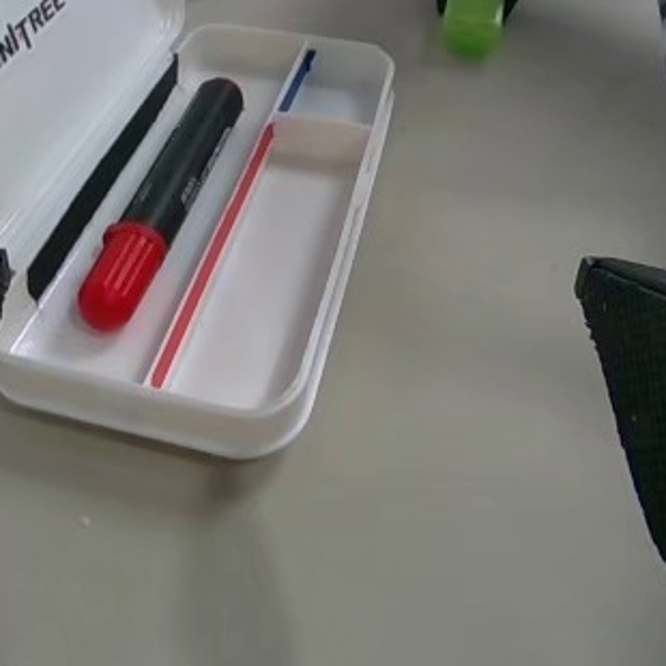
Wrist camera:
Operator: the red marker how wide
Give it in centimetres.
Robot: A grasp on the red marker requires a jaw opening of about 1.6 cm.
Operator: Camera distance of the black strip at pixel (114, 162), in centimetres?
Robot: From the look of it, the black strip at pixel (114, 162) is 26.8 cm from the camera.
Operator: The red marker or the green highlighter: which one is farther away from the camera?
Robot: Checking the red marker against the green highlighter, the farther from the camera turns out to be the green highlighter.
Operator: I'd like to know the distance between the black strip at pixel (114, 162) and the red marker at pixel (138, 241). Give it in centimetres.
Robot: The direct distance between the black strip at pixel (114, 162) and the red marker at pixel (138, 241) works out to 4.0 cm.
